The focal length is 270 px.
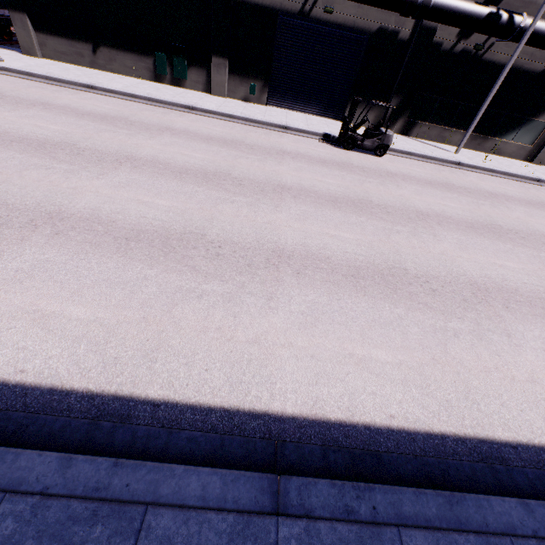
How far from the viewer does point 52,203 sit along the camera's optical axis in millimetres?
6266

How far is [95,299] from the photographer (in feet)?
14.8

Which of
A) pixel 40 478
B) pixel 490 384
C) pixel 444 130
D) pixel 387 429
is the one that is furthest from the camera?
pixel 444 130

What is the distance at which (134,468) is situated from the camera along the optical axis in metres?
2.74

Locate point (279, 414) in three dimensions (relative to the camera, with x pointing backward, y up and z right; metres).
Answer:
(-3.67, -1.91, 0.10)

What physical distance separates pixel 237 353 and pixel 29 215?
550 centimetres

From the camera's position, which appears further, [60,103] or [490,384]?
[60,103]

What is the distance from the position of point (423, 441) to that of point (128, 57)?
871 inches

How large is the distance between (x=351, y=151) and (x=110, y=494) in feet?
50.1

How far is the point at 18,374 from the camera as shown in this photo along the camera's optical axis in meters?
3.46

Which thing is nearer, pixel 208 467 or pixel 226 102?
pixel 208 467

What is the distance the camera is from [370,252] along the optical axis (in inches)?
280

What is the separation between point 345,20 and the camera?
14.6 m

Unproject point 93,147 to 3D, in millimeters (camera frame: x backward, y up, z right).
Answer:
(-8867, 4060, -5833)

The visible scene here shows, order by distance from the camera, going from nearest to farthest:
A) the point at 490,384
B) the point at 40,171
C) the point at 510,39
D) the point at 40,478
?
1. the point at 40,478
2. the point at 490,384
3. the point at 40,171
4. the point at 510,39

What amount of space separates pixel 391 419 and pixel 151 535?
314 centimetres

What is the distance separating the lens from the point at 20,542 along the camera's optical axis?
7.45 feet

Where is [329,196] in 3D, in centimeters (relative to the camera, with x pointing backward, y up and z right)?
(-931, 260, 194)

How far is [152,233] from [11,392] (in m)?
3.65

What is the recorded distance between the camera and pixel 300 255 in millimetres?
6441

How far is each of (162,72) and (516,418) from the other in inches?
843

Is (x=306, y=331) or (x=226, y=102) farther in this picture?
(x=226, y=102)

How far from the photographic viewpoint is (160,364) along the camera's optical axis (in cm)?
388
